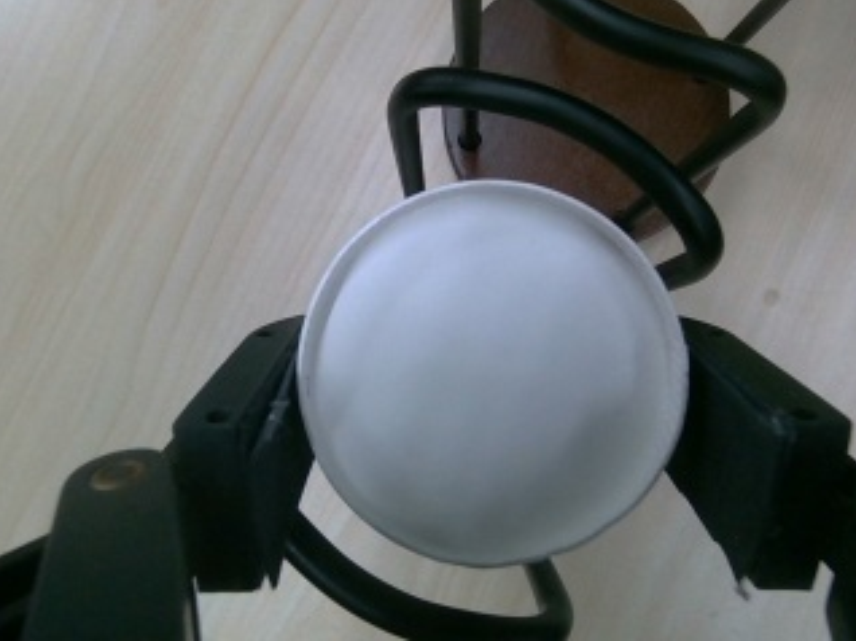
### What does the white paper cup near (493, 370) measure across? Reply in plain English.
Width-wise, the white paper cup near (493, 370) comes in at 2.1 in.

